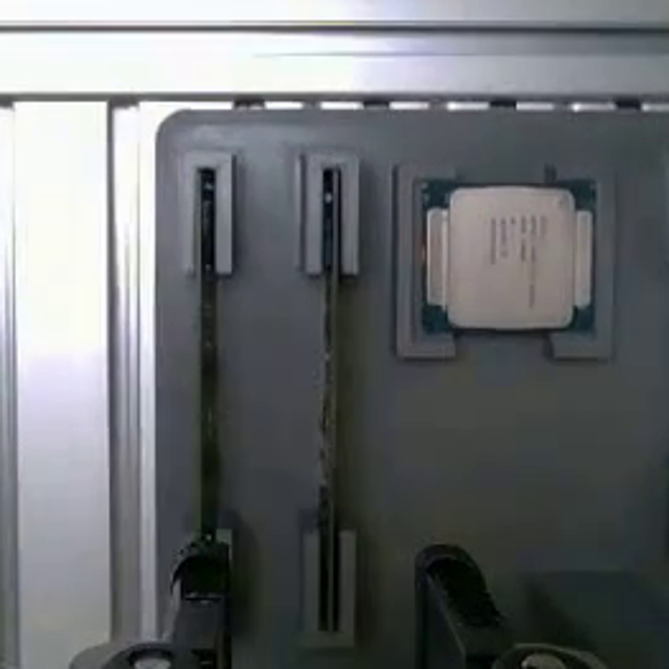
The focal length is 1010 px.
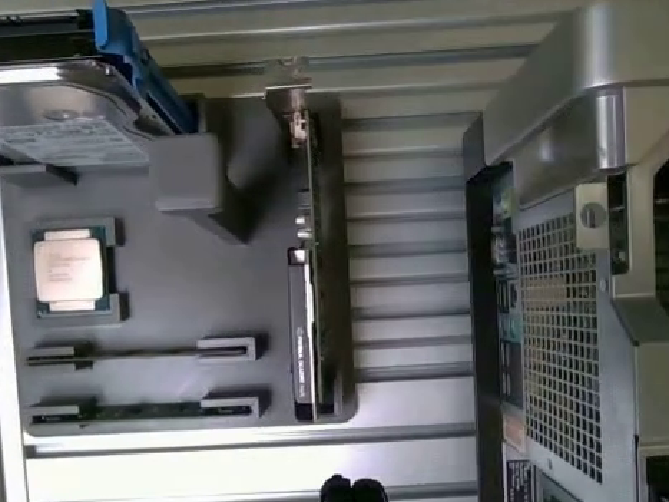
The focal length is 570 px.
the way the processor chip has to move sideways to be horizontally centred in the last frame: right.
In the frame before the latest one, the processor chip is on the right.
